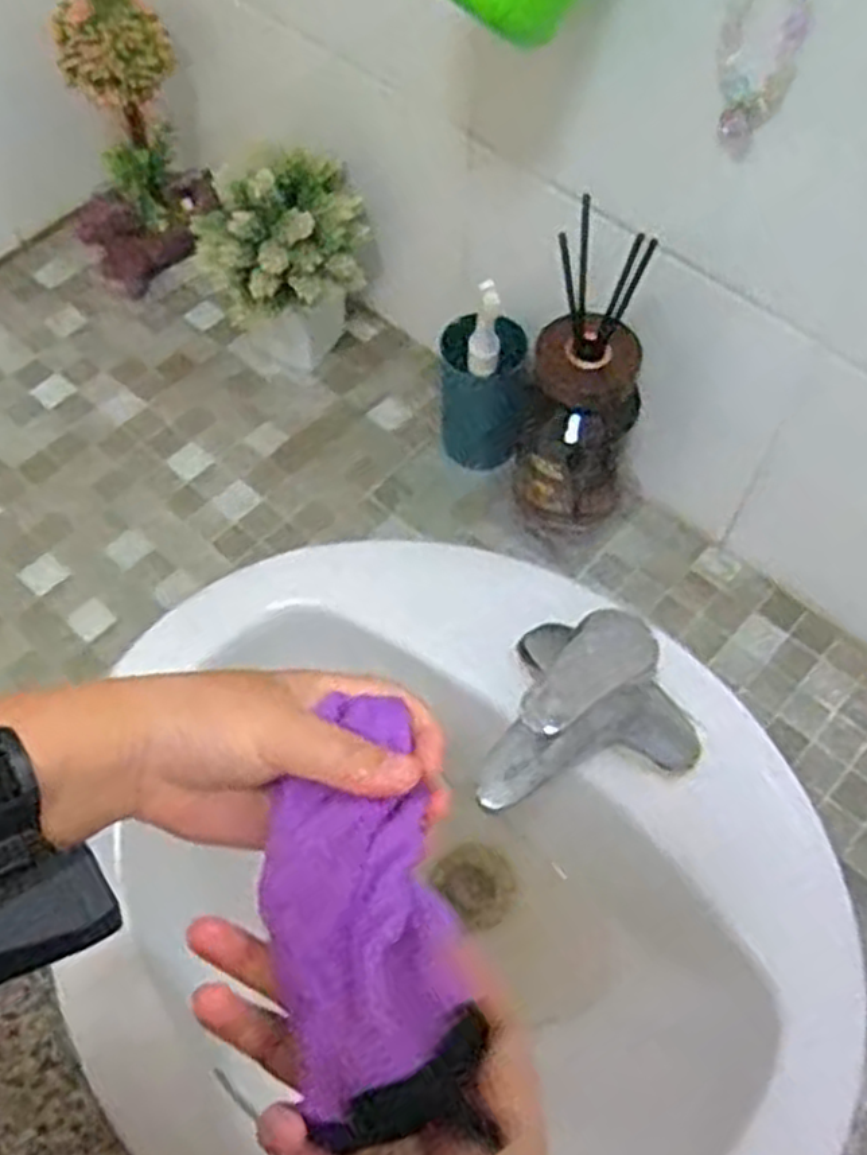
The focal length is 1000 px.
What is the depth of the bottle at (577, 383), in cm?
63.4
